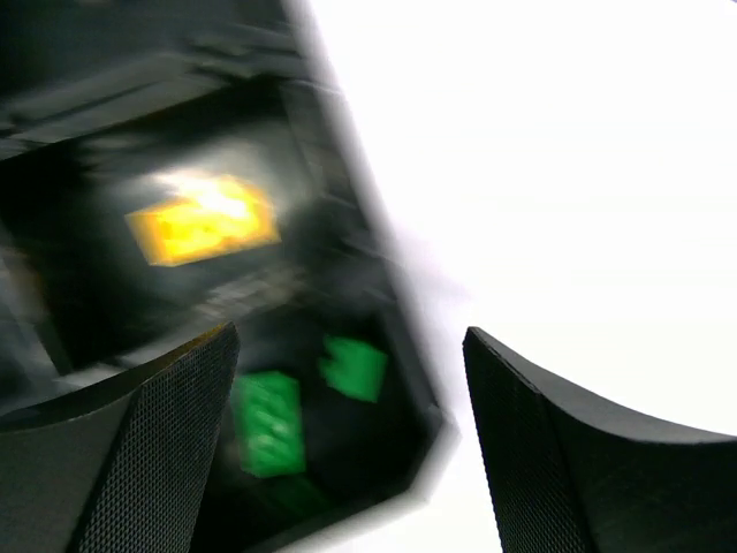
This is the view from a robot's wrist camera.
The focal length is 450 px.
1. How far away does the yellow lego @ <202, 219> sit from the point where this was shot? Use centimetres. Leave out the unit.
27.6
2. Along the viewing direction, how far away is the green legos @ <271, 421>? Use centimetres. Leave out the unit.
29.1
3. Estimate the distance between the camera and point <214, 494>. Use centimetres. Leave out the unit.
29.0
4. How far is point <381, 357> located from point <324, 460>? Use centimetres. Leave out the unit.
7.7
